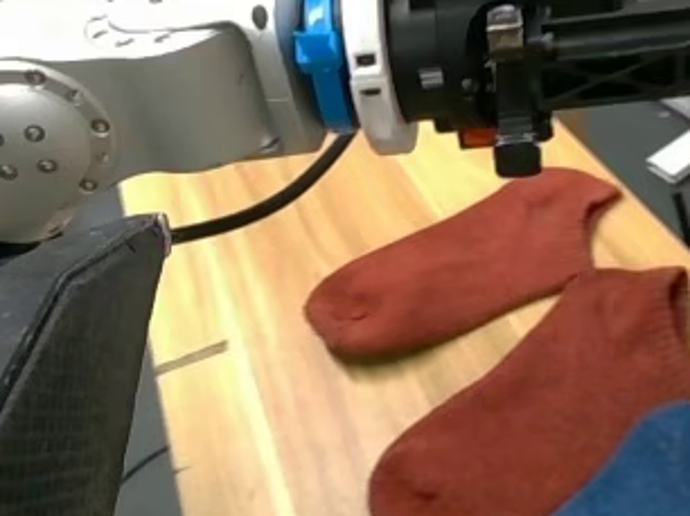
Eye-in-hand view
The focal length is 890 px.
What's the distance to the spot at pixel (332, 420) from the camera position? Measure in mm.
472 mm
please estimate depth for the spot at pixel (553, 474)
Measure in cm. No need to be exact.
40 cm
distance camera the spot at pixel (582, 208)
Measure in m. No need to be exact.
0.50 m
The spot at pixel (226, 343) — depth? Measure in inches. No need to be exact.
21 in
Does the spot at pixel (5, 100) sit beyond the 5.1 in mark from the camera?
yes
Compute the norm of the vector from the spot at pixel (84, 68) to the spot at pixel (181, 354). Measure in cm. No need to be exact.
31 cm
